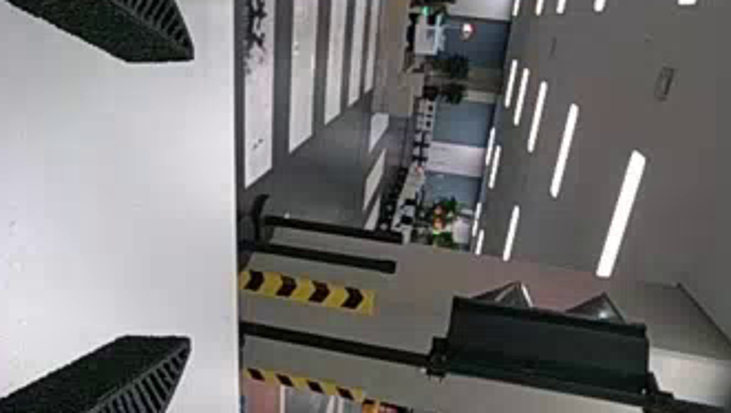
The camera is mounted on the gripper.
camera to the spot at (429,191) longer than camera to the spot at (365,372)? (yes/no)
yes
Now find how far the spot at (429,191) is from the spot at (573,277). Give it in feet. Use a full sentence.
As the crow flies, the spot at (573,277) to the spot at (429,191) is 42.4 feet.
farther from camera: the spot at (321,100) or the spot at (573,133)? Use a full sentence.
Of the pair the spot at (321,100) and the spot at (573,133), the one farther out is the spot at (573,133).
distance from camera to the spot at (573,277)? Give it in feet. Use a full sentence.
In this image, the depth of the spot at (573,277) is roughly 10.0 feet.
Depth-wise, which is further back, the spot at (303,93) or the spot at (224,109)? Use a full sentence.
Comparing how far the spot at (303,93) and the spot at (224,109) are from the camera, the farther is the spot at (303,93).
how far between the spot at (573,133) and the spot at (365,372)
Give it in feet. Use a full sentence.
Going straight from the spot at (573,133) to the spot at (365,372) covers 15.1 feet.
